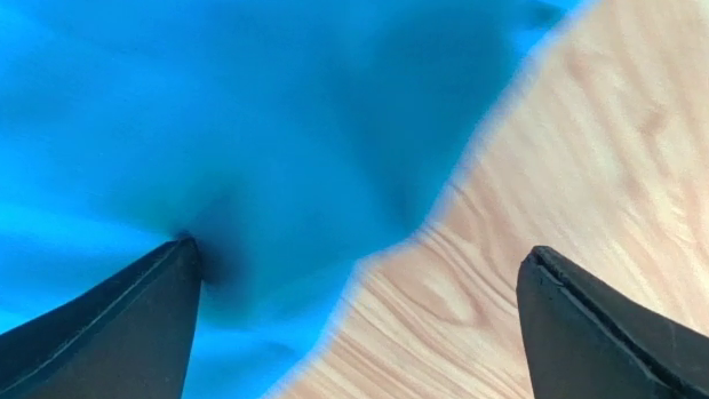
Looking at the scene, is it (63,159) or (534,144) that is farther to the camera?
(534,144)

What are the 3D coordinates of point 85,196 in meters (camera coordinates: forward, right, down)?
(0.158, -0.058, -0.001)

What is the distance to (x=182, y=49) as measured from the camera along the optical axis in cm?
15.4

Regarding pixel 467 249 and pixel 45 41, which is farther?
pixel 467 249

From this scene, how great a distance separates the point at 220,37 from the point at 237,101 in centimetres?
1.5

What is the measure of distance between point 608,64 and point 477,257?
0.067 meters

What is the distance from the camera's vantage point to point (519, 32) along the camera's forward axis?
187mm

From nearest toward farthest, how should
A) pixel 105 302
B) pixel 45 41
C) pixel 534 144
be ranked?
pixel 105 302, pixel 45 41, pixel 534 144

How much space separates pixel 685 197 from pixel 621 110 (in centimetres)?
4.8

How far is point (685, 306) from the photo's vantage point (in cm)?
26.8

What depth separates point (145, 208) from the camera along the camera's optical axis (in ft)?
0.539

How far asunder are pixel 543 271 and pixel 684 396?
54mm

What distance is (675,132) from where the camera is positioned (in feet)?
0.741

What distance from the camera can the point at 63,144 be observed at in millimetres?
152

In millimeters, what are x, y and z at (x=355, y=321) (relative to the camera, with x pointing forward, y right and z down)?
(213, 0, 35)

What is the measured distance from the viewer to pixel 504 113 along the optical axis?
199 millimetres

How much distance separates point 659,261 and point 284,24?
6.31 inches

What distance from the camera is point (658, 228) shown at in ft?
0.798

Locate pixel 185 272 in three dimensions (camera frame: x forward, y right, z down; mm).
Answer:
(146, -33, 14)

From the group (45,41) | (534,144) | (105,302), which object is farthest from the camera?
(534,144)

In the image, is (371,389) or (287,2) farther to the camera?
(371,389)

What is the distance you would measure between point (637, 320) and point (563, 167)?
0.391 feet

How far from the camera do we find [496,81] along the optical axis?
0.191 m
